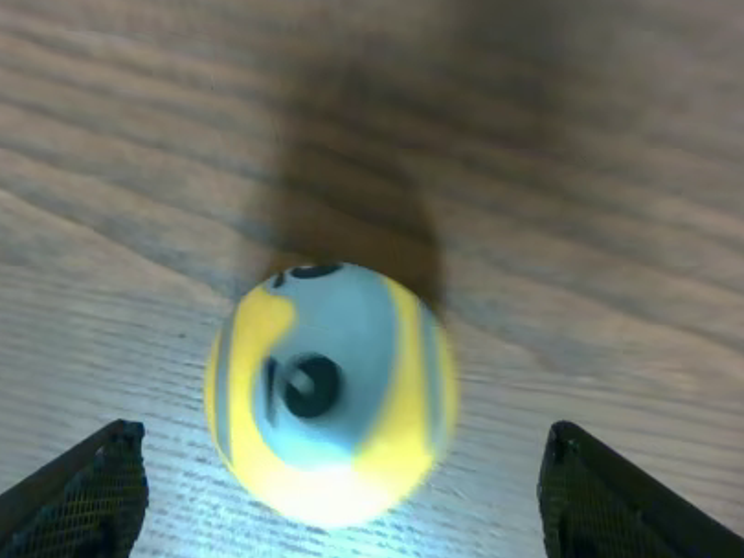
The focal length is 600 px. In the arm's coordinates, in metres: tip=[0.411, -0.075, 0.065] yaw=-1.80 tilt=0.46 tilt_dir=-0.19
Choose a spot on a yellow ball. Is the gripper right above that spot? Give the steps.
Yellow ball: at (331, 371)
Going straight down, the gripper lands at: (329, 421)
Gap right in the image ≈ 0.000 m
Gap up in the image ≈ 0.009 m
Image right, in the arm's axes = (cos(yaw), sin(yaw)) = (cos(-1.80), sin(-1.80)) = (-0.227, -0.974)
Image up, in the arm's axes = (-sin(yaw), cos(yaw)) = (0.974, -0.227)
Move = gap right × image right + gap up × image up = 0.000 × (-0.227, -0.974) + 0.009 × (0.974, -0.227) = (0.009, -0.002) m
Goal = tip + move = (0.411, -0.075) + (0.009, -0.002) = (0.420, -0.077) m
Distance to move = √(0.009² + (-0.002)²) = 0.009 m
Lined up (within 0.02 m)? 0.009 < 0.02, so yes
